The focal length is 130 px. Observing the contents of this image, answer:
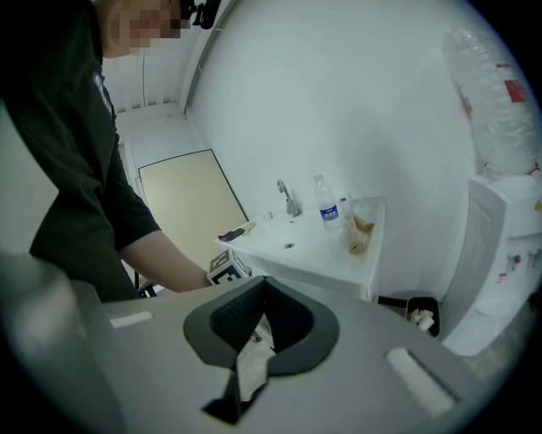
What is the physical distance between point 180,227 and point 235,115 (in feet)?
3.909

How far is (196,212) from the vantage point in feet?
4.133

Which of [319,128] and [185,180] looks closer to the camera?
[319,128]

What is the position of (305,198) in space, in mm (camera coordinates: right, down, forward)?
(236, -105, 829)

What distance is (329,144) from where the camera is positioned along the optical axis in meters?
0.574

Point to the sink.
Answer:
[313, 242]

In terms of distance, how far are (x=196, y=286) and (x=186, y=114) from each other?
2.579 m

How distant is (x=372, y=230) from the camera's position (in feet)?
1.139

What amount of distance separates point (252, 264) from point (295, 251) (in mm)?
224

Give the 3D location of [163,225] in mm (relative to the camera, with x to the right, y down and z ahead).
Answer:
(-1056, 104, 1048)

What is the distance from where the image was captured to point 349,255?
1.040ft

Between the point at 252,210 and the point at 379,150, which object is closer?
the point at 379,150

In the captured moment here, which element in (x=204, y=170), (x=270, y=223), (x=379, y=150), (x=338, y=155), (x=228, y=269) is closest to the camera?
(x=228, y=269)

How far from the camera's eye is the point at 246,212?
1.480m

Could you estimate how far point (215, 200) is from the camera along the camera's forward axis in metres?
1.390

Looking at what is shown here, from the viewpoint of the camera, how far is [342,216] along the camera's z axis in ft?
1.820

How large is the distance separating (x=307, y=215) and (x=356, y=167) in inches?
15.47

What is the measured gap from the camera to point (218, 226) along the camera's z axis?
1.352 metres
